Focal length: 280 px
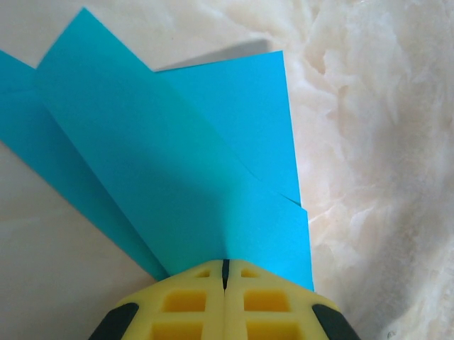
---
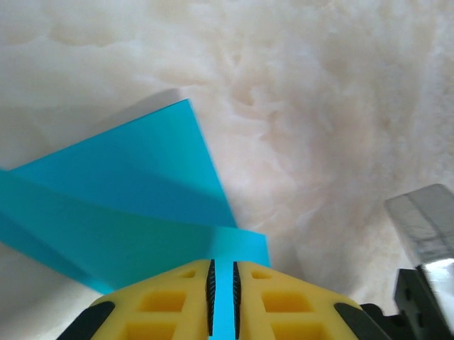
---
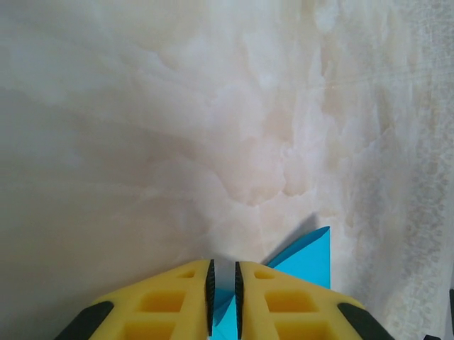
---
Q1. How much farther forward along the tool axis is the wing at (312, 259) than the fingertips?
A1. Approximately 37 mm.

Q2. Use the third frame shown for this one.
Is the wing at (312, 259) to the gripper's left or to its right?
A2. Looks like right.

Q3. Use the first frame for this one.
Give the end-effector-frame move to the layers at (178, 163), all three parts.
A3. It needs 13 mm to the left, 39 mm up and 4 mm forward.

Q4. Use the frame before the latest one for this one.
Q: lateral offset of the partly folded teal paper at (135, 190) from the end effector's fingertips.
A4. It comes to 33 mm to the left.

